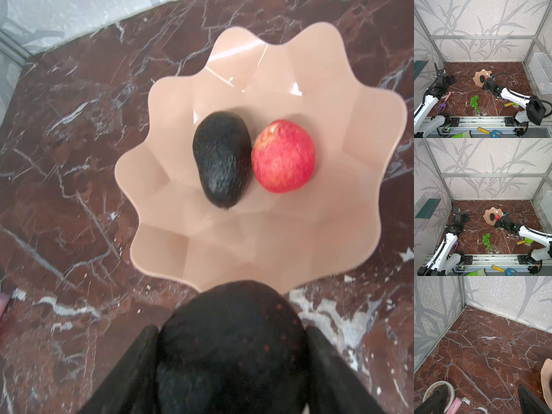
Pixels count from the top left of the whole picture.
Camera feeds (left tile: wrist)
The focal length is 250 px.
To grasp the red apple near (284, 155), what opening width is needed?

55 mm.

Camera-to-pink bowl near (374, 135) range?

186 mm.

